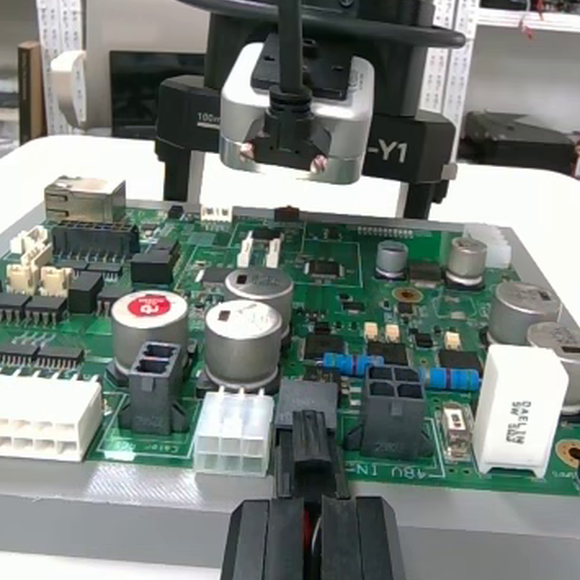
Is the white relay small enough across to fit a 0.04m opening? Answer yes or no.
yes

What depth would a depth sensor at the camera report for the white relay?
0.124m

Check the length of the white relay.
0.025m

